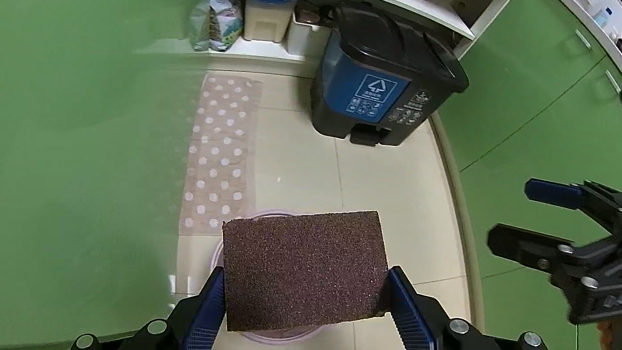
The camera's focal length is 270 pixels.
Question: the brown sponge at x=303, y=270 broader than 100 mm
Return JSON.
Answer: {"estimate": false}

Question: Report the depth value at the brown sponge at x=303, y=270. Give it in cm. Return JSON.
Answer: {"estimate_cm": 10.9}

